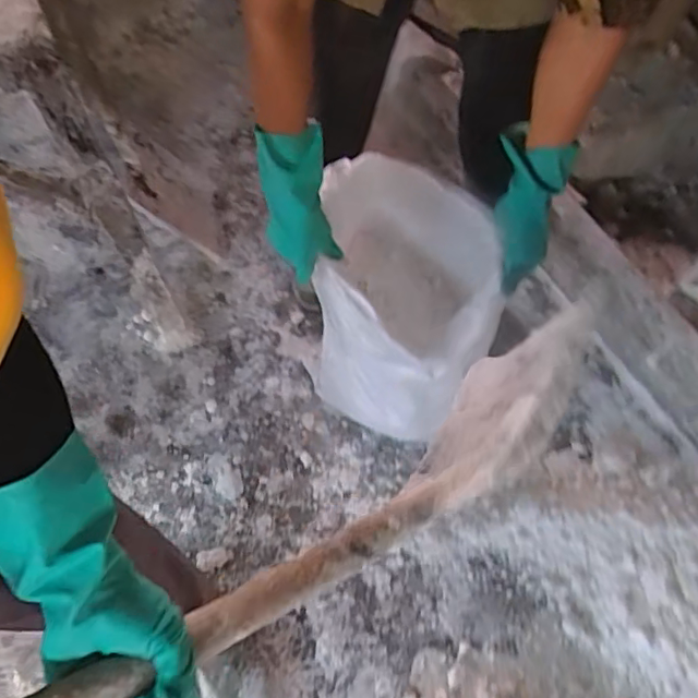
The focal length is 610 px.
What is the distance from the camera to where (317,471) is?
1.261 meters

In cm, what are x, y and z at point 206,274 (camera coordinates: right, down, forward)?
(-35.0, -18.4, 151.1)

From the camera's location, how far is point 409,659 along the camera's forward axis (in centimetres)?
109.9

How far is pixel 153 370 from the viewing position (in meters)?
1.388

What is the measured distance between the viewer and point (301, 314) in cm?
143.2

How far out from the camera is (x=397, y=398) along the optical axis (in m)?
1.118

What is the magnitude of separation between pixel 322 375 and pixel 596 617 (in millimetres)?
678

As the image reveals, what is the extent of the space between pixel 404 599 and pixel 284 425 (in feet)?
1.383

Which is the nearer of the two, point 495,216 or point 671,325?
point 495,216

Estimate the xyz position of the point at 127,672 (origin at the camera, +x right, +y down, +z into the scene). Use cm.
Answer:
(-16.8, 24.5, 46.6)

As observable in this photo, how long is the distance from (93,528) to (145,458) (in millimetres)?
872

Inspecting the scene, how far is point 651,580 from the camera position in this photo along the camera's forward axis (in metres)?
1.108

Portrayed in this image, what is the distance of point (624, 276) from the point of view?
47.55 inches

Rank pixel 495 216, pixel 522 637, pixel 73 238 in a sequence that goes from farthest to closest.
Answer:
pixel 73 238
pixel 522 637
pixel 495 216

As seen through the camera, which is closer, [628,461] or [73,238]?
[628,461]

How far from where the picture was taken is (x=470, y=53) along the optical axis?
1028 mm

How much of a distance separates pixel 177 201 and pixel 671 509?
1.289 meters

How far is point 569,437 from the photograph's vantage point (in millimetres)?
1291

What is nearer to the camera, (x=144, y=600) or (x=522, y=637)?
(x=144, y=600)

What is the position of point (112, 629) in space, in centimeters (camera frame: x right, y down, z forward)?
(-17.4, 20.7, 45.3)

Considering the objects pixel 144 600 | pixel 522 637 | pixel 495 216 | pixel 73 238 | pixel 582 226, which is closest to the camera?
pixel 144 600

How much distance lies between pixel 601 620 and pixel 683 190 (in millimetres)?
909

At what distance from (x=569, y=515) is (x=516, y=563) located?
136mm
